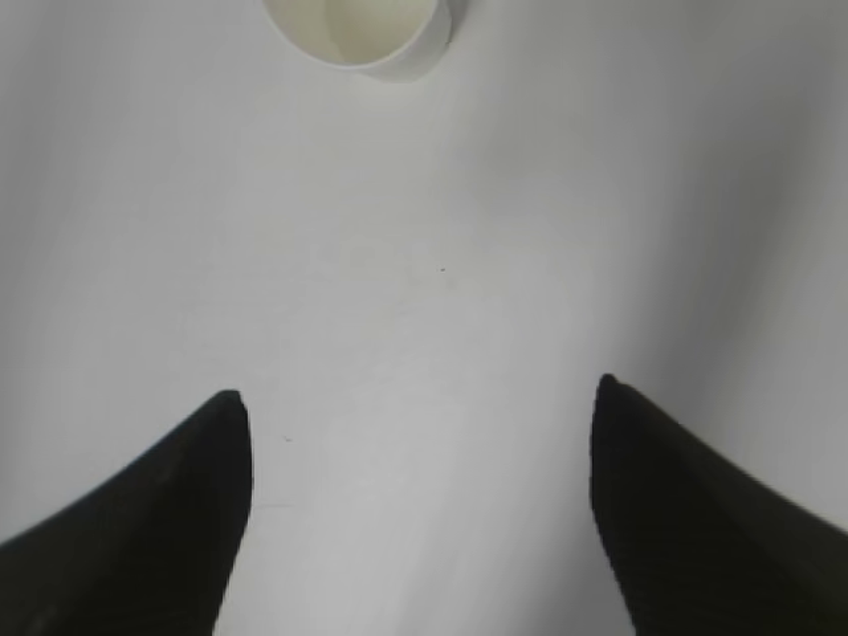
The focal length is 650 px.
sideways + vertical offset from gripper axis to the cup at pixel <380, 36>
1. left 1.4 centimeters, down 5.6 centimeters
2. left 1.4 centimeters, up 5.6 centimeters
2
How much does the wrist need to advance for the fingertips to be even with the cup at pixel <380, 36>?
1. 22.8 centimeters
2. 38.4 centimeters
1
